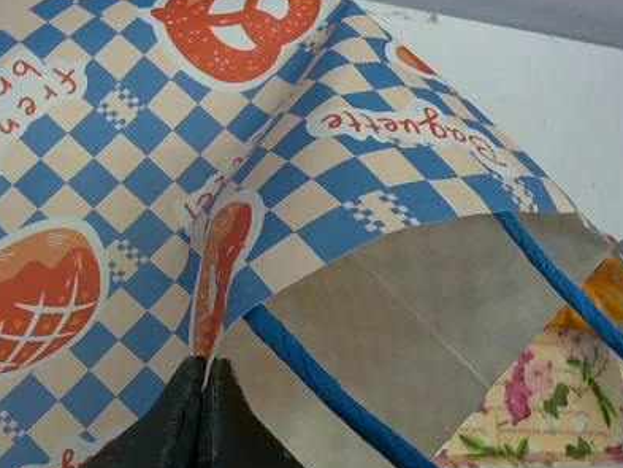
From where the picture was taken, the point at (62, 5) is about 0.196 m away.
Taking depth into account, the point at (419, 211) and the point at (97, 359) are 0.096 m apart.
Depth-wise, of the point at (419, 211) and the point at (406, 321), the nearer is the point at (419, 211).
The point at (405, 208) appears at a camera distance of 0.129 m.
The camera's distance to the point at (124, 333) comes out to 0.167 m.
The depth of the point at (97, 359) is 0.163 m.
Measured from the camera, the point at (64, 205) is 0.174 m away.
The direct distance between the point at (62, 5) and the point at (406, 321) works out to 0.149 m.
